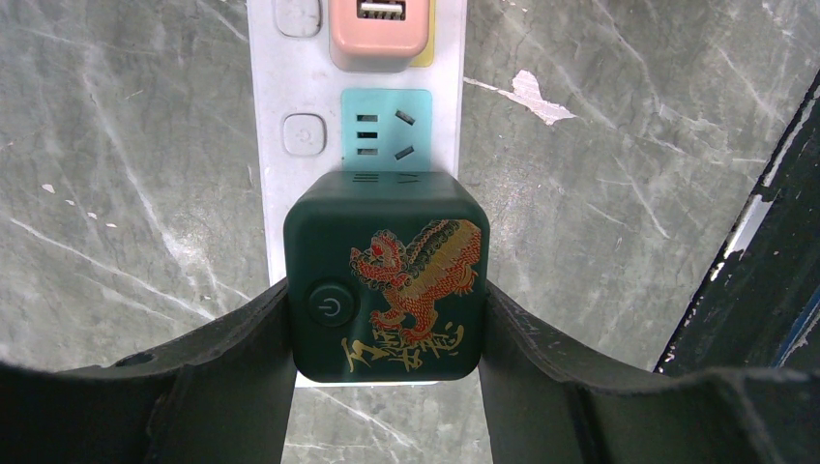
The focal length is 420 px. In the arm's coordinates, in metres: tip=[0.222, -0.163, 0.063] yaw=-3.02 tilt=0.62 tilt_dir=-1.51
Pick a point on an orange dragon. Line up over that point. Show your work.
Orange dragon: pixel (423, 271)
Where the gripper would land: (391, 283)
Error right in the image ≈ 0.008 m
Error up in the image ≈ 0.017 m
Image right, in the arm's axes = (cos(yaw), sin(yaw)) = (cos(-3.02), sin(-3.02)) = (-0.993, -0.121)
Image up, in the arm's axes = (-sin(yaw), cos(yaw)) = (0.121, -0.993)
Move = error right × image right + error up × image up = 0.008 × (-0.993, -0.121) + 0.017 × (0.121, -0.993) = (-0.006, -0.018) m
New position = tip + move = (0.222, -0.163) + (-0.006, -0.018) = (0.216, -0.181) m
Distance to move = √((-0.006)² + (-0.018)²) = 0.019 m
Already lined up (within 0.02 m)? 0.019 < 0.02, so yes
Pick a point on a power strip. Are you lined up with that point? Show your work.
Power strip: pixel (300, 82)
Where the gripper would land: (391, 283)
Error right in the image ≈ -0.034 m
Error up in the image ≈ 0.070 m
Image right, in the arm's axes = (cos(yaw), sin(yaw)) = (cos(-3.02), sin(-3.02)) = (-0.993, -0.121)
Image up, in the arm's axes = (-sin(yaw), cos(yaw)) = (0.121, -0.993)
Move = error right × image right + error up × image up = -0.034 × (-0.993, -0.121) + 0.070 × (0.121, -0.993) = (0.042, -0.065) m
New position = tip + move = (0.222, -0.163) + (0.042, -0.065) = (0.264, -0.228) m
Distance to move = √(0.042² + (-0.065)²) = 0.077 m
Lined up (within 0.02 m)? 0.077 ≥ 0.02, so no
